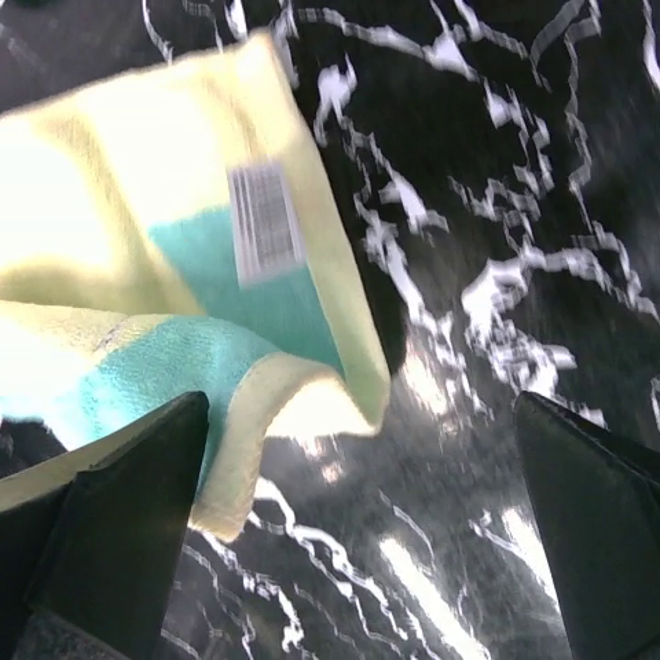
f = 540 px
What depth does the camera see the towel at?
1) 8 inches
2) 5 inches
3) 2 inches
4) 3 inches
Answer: 1)
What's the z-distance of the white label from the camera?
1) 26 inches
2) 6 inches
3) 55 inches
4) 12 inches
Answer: 2)
